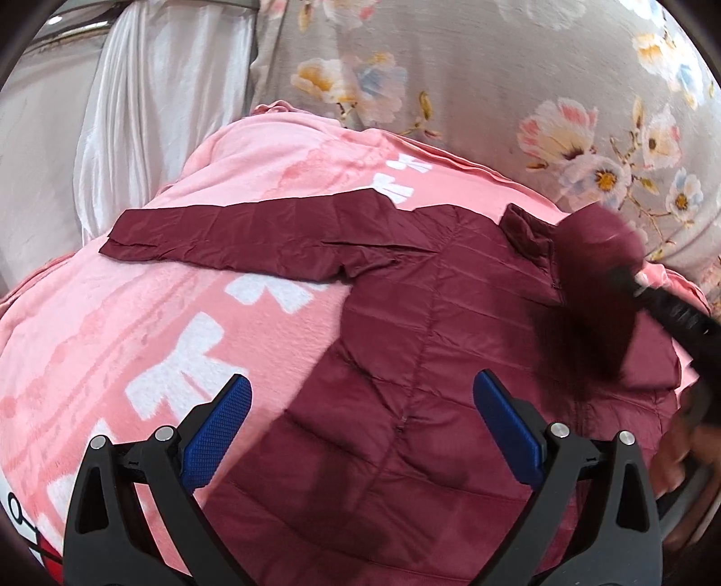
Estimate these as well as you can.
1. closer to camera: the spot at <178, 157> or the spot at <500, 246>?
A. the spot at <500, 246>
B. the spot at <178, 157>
A.
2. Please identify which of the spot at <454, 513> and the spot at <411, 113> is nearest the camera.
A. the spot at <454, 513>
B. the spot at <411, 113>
A.
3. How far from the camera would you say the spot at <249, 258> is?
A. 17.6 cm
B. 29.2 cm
B.
